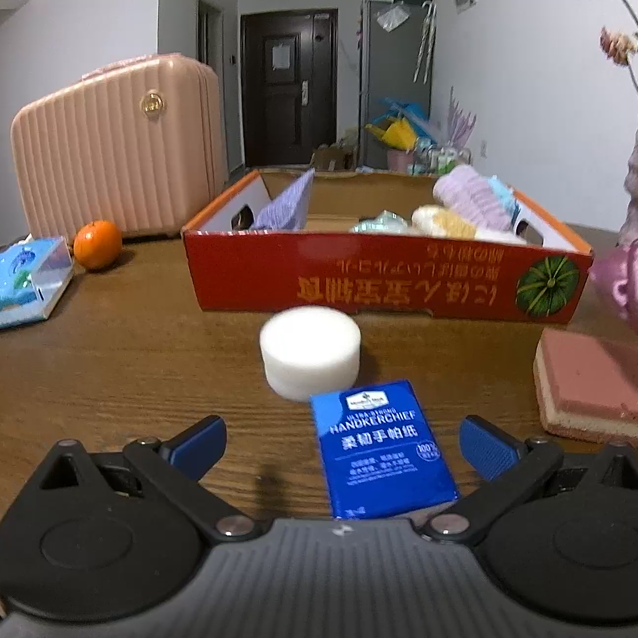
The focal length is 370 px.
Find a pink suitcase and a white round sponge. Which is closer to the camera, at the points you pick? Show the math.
Pink suitcase: at (126, 147), depth ≈ 34.3 cm
White round sponge: at (309, 344), depth ≈ 20.6 cm
Depths: 20.6 < 34.3
Answer: white round sponge
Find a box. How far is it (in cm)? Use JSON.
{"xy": [325, 264], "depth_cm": 26.0}
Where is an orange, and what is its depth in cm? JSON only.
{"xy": [99, 242], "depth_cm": 34.4}
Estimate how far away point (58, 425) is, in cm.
18.2
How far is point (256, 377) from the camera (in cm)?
23.0
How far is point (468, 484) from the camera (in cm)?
16.7
